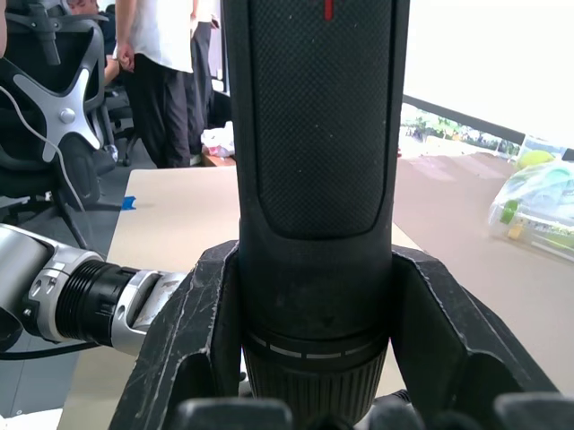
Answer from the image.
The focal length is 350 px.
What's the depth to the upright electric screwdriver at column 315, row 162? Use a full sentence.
From the viewpoint of this photo, the upright electric screwdriver at column 315, row 162 is 6.2 centimetres away.
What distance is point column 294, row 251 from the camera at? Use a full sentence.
The depth at point column 294, row 251 is 6.8 centimetres.
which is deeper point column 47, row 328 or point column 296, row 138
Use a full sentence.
Measured from the camera, the farther of point column 47, row 328 and point column 296, row 138 is point column 47, row 328.
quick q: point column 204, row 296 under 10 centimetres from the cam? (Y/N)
Y.
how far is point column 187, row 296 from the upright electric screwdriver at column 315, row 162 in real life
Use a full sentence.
Taking depth into account, the upright electric screwdriver at column 315, row 162 and point column 187, row 296 are 3.5 centimetres apart.
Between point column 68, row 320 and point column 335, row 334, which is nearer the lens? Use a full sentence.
Between point column 335, row 334 and point column 68, row 320, the one closer to the camera is point column 335, row 334.
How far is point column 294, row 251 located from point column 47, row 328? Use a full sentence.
The segment joining point column 294, row 251 and point column 47, row 328 has a length of 23.8 centimetres.
